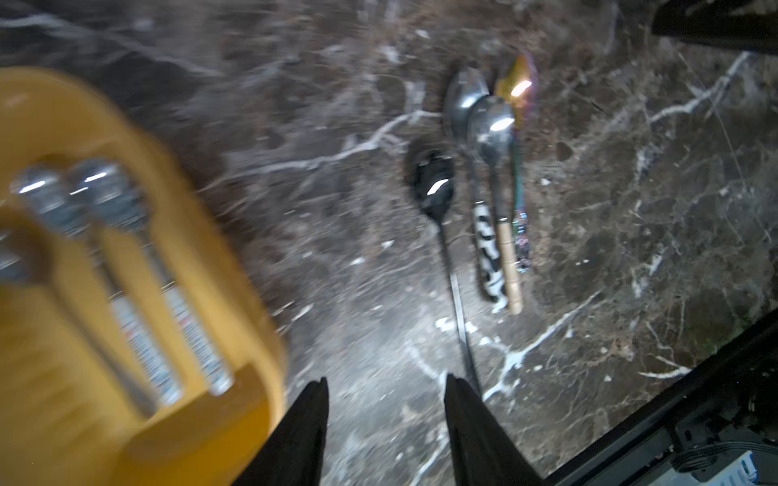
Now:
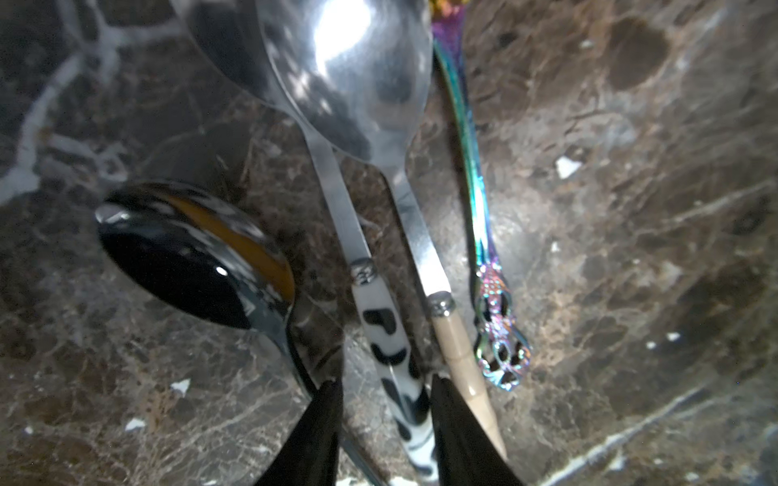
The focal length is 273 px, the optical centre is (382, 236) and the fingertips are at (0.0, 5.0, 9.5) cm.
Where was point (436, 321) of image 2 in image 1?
[500, 225]
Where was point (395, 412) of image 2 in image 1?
[486, 265]
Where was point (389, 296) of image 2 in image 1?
[488, 212]
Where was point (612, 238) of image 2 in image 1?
[560, 211]
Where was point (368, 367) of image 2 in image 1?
[471, 248]
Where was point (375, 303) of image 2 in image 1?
[483, 213]
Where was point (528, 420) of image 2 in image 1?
[530, 295]
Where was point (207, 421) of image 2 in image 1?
[391, 266]
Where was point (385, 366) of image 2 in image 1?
[484, 241]
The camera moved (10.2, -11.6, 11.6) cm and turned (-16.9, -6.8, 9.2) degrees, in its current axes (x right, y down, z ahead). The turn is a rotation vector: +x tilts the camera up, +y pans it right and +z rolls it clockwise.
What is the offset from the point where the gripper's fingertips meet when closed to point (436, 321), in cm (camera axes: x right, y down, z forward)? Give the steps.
In image 1: (500, 225)
Lens distortion: small
Without the rotation = (500, 225) rotated by (16.9, 6.8, -9.2) degrees = (540, 113)
Parallax in y = 113 - 321 = -208 px
Pixels from centre = 113 - 236 = -123 px
Depth = (focal length * move down - pixels from centre * move ahead) / parallax = (273 * (-11.6) - (-123) * 11.6) / (-208) = (-3166.8 - (-1426.8)) / (-208) = -1740 / (-208) = 8.4 cm
Right of the camera ≈ 1.7 cm
Down from the camera ≈ 2.4 cm
From the fingertips = (right, down, depth) - fingertips = (1.7, 2.4, 8.4) - (0.0, 5.0, 9.5) = (1.7, -2.6, -1.1) cm
Between the fingers? no
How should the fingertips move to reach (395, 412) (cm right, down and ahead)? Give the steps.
In image 1: (486, 265)
Lens distortion: small
Without the rotation = (486, 265) rotated by (16.9, 6.8, -9.2) degrees = (525, 162)
Parallax in y = 162 - 412 = -250 px
Pixels from centre = 162 - 236 = -74 px
Depth = (focal length * move down - pixels from centre * move ahead) / parallax = (273 * (-11.6) - (-74) * 11.6) / (-250) = (-3166.8 - (-858.4)) / (-250) = -2308.4 / (-250) = 9.2 cm
Right of the camera ≈ 0.5 cm
Down from the camera ≈ 5.6 cm
From the fingertips = (right, down, depth) - fingertips = (0.5, 5.6, 9.2) - (0.0, 5.0, 9.5) = (0.5, 0.6, -0.3) cm
Between the fingers? yes
